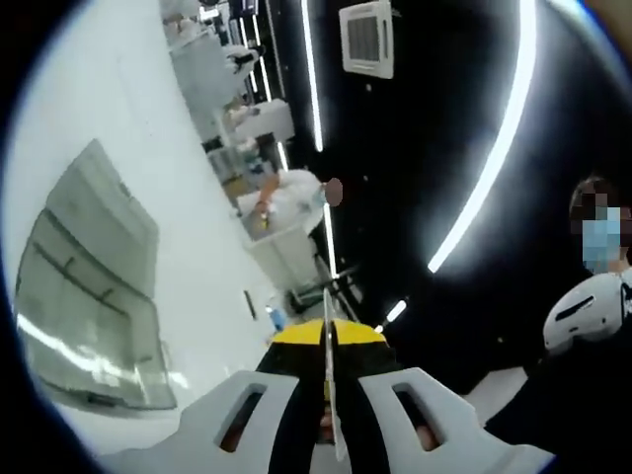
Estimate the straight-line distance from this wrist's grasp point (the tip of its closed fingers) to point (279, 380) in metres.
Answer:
0.070

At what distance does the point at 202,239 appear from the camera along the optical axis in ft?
1.700

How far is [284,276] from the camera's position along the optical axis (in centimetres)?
157.1

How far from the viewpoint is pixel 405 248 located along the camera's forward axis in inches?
136.39

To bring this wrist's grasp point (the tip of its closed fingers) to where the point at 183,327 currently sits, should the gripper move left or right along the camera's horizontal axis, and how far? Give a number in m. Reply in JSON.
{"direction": "left", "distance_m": 0.217}

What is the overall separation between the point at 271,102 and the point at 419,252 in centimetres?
474.7

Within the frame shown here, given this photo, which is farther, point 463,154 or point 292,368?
point 463,154

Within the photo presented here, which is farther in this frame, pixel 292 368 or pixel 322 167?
pixel 322 167

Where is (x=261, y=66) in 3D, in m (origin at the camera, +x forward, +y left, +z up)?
(3.940, 1.604, 4.140)

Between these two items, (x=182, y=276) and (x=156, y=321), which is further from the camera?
(x=182, y=276)

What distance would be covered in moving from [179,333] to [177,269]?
0.130m

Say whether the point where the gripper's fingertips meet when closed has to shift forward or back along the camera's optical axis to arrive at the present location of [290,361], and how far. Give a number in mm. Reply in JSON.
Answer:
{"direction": "back", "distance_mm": 55}

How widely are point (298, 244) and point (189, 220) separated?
909mm

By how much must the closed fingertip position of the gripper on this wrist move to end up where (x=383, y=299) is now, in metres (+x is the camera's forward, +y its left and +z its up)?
(4.506, -1.390, -1.577)

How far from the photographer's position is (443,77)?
1.558 m

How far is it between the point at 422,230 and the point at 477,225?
980 millimetres

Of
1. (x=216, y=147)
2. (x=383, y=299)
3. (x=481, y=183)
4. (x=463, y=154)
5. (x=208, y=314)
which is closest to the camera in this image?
(x=208, y=314)

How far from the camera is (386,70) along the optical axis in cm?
173.6

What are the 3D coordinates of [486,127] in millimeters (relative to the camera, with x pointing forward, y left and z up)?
(1466, -1643, 1041)

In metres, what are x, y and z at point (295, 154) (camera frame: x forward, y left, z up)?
(5.191, 0.749, 1.971)

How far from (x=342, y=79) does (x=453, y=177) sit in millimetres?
2462

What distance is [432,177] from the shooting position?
2.443 m

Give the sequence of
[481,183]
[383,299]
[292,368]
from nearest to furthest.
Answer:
[292,368]
[481,183]
[383,299]

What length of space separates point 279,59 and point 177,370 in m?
6.013

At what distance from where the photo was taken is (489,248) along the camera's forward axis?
2.001 metres

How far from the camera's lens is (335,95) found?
3300 mm

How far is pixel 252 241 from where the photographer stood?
61.48 inches
